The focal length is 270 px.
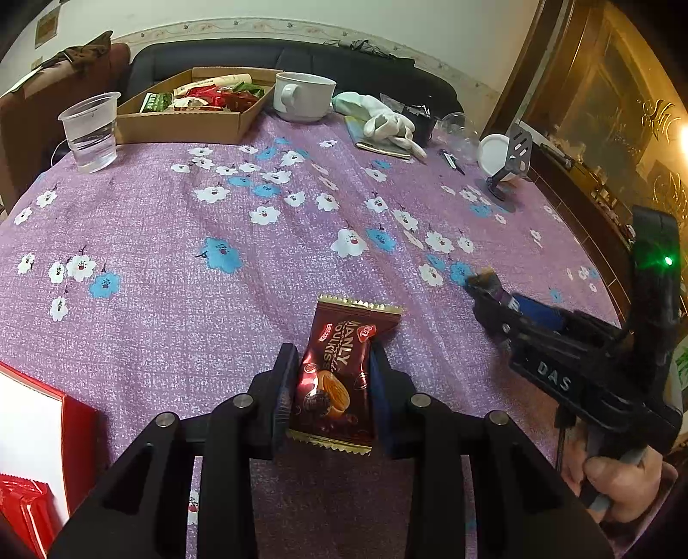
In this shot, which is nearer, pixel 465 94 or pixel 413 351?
pixel 413 351

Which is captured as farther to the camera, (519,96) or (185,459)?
(519,96)

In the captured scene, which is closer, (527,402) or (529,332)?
(529,332)

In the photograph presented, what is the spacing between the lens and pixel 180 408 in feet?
0.319

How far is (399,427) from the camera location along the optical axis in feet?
0.228

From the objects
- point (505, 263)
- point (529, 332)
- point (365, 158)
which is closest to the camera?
point (529, 332)

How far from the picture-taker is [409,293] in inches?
6.61

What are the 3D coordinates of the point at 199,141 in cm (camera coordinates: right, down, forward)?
(-14.4, -15.4, 23.6)

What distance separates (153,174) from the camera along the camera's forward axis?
18.8 centimetres

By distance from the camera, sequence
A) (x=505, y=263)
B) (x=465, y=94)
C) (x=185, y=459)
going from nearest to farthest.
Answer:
(x=185, y=459)
(x=505, y=263)
(x=465, y=94)

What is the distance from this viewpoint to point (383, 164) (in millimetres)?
286

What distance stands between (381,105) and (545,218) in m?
0.353

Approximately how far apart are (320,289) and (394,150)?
10.22 inches

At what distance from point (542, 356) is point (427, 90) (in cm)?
150.5

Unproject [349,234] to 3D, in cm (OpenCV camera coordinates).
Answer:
(1.3, -3.3, 18.2)

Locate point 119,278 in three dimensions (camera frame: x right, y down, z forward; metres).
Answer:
(-0.128, -0.002, 0.124)

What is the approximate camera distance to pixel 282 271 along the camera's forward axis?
0.157m

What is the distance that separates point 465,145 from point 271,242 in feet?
1.346

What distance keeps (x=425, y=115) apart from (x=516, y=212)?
0.210 metres

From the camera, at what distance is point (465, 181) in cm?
33.6

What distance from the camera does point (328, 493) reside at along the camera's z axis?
0.296 feet

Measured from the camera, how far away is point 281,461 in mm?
96

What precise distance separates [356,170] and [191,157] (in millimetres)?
166
